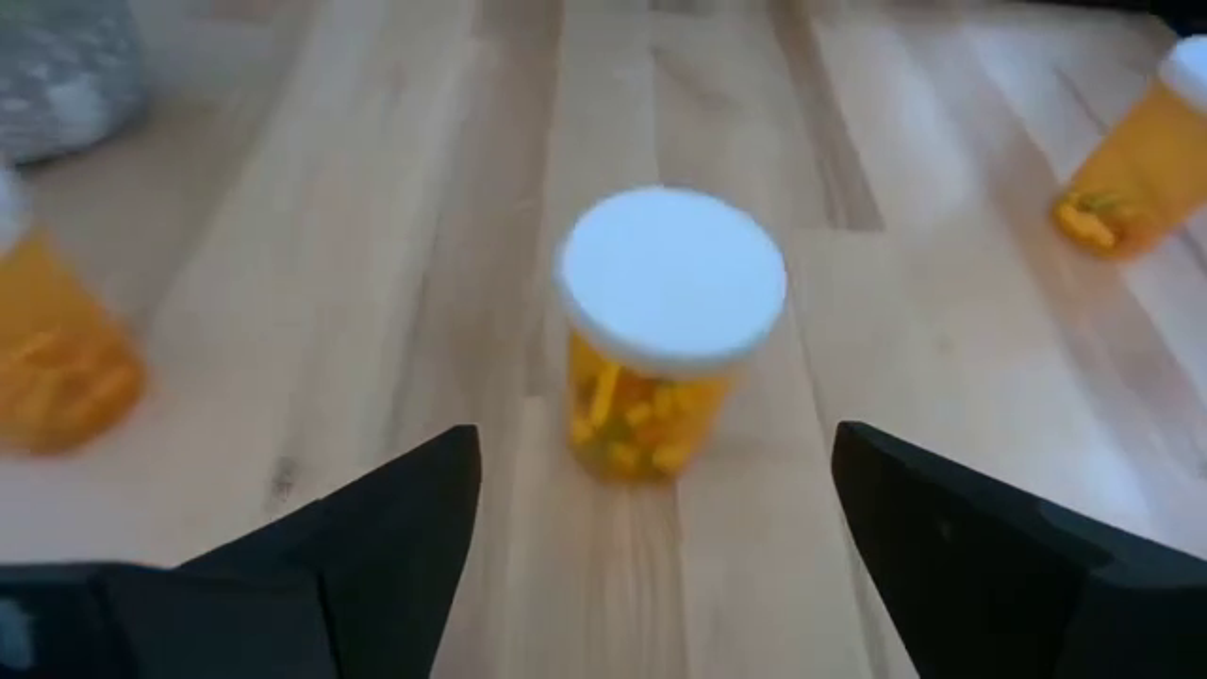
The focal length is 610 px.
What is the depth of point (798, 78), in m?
0.29
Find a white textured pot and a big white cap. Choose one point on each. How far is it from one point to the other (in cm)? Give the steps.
White textured pot: pixel (72, 85), depth ≈ 19.5 cm
Big white cap: pixel (668, 270), depth ≈ 12.1 cm
Gap in the image plane ≈ 19.7 cm
Depth gap = 19.5 − 12.1 = 7.4 cm
Total distance = √(gap in the image plane² + depth gap²) = √(19.7² + 7.4²) = 21.0 cm
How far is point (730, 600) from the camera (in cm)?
15.0
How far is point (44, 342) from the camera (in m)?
0.14
